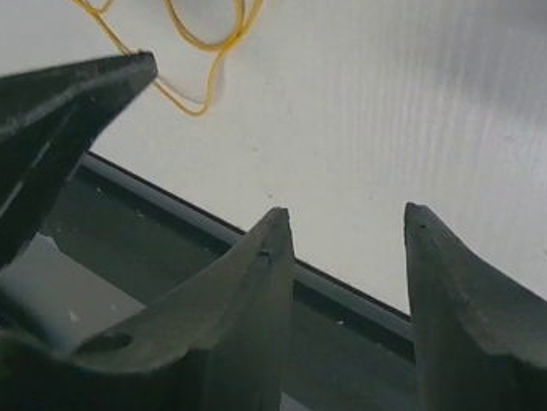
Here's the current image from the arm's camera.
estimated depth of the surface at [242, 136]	28.6 centimeters
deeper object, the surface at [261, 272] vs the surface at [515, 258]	the surface at [515, 258]
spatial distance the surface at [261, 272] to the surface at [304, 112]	14.9 centimeters
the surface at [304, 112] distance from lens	24.6 centimeters
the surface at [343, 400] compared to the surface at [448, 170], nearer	the surface at [448, 170]
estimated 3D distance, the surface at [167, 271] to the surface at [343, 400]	14.6 centimeters
